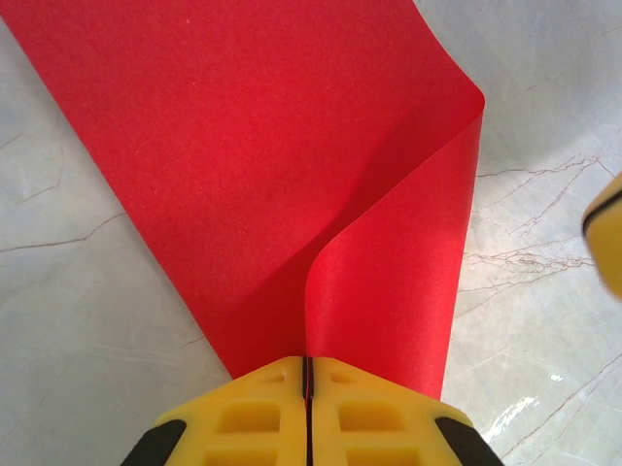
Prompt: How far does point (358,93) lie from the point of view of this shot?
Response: 0.099 metres

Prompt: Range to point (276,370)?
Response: 0.081 metres

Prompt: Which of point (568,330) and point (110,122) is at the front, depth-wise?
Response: Point (110,122)

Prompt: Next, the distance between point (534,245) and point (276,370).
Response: 0.095 metres

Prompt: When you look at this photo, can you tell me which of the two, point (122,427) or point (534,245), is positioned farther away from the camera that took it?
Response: Point (534,245)

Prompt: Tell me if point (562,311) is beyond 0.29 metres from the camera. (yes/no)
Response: No

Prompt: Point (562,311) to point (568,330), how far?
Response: 0.007 metres

